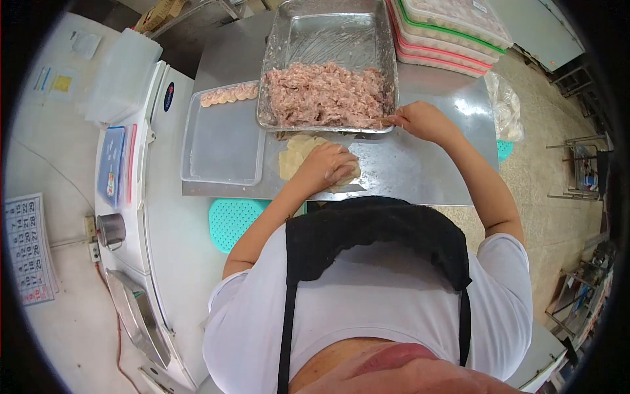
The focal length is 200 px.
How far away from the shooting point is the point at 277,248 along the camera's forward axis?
25.2cm

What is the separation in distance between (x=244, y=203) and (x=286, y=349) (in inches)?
29.05

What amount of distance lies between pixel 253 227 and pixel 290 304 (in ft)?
0.740

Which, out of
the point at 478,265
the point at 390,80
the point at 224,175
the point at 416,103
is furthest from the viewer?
the point at 224,175

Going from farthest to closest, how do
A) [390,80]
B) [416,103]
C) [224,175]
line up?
1. [224,175]
2. [390,80]
3. [416,103]

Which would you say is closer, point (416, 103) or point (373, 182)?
point (416, 103)

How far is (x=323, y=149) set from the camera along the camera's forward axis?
0.400 meters

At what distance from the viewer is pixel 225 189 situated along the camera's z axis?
1.842 ft

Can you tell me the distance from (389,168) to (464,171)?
8.23 inches

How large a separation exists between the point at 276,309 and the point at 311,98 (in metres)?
0.411

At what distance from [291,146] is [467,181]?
0.416 metres

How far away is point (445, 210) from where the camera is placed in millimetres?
1214

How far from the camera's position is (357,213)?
276mm

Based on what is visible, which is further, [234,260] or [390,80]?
[390,80]

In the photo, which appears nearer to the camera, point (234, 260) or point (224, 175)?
point (234, 260)

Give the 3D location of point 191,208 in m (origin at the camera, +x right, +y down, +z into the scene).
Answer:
(-0.599, 0.044, 0.860)

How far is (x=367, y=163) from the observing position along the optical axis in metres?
0.481

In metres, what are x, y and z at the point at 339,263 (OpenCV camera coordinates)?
(0.028, 0.070, 0.212)

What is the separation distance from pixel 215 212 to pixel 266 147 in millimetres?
493

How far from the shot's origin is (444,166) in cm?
44.8

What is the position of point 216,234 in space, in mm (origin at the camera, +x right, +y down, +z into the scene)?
(-455, 167, 860)

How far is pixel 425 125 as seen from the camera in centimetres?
29.5

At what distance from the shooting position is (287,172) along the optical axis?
51.2 centimetres
